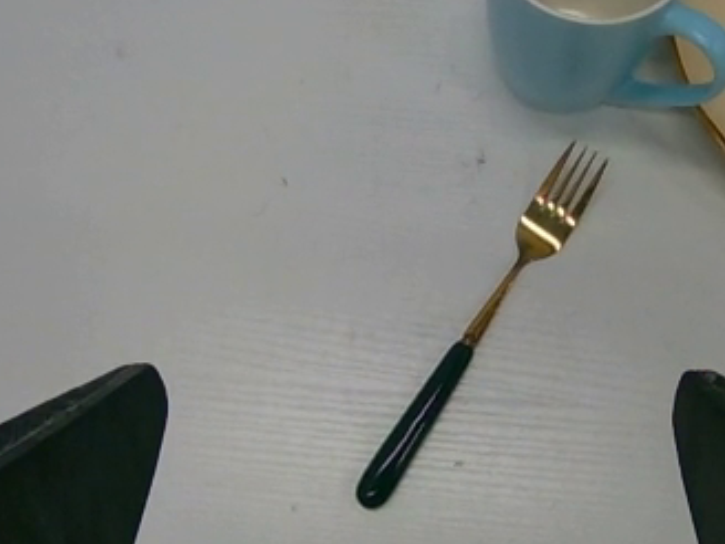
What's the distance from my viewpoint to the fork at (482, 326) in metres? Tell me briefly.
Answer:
Looks like 0.389 metres.
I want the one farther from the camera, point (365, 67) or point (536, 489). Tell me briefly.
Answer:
I'd go with point (365, 67).
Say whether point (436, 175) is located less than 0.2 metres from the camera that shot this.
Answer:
nope
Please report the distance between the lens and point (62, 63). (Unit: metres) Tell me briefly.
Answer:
0.452 metres or so.
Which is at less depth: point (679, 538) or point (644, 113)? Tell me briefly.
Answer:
point (679, 538)
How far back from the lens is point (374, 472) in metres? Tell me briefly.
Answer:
It's roughly 0.372 metres from the lens.
